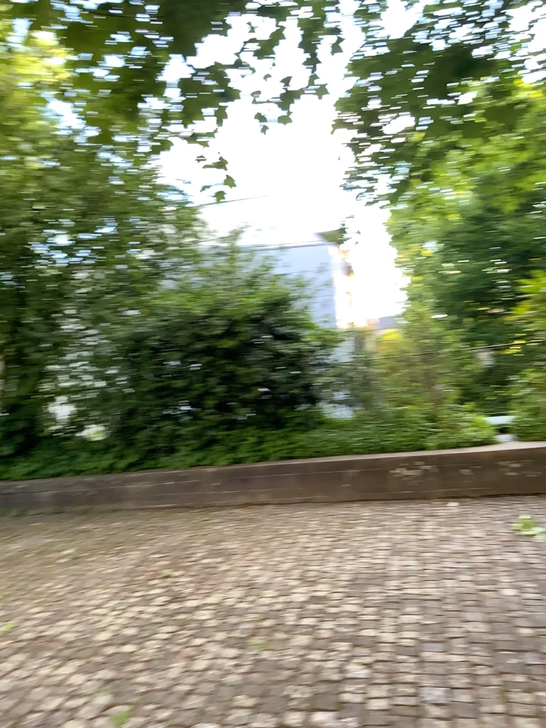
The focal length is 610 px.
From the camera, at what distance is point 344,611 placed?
10.2 ft

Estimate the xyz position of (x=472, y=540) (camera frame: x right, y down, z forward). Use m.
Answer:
(1.35, 1.24, 4.08)

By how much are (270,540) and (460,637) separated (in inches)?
78.5

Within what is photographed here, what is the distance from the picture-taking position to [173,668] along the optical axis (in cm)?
266

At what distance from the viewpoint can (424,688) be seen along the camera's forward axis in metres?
2.36

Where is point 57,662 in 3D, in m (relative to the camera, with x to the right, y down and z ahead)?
(-0.98, 1.40, 2.78)

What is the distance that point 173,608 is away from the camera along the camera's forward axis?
10.8 ft

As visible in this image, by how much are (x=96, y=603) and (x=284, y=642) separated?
124cm

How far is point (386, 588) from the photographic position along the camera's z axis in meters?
3.36

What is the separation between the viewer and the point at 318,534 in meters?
4.59

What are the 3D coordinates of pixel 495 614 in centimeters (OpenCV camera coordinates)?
(107, 124, 292)

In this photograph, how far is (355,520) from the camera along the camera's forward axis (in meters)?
4.96

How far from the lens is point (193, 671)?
8.59ft

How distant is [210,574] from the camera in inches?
151
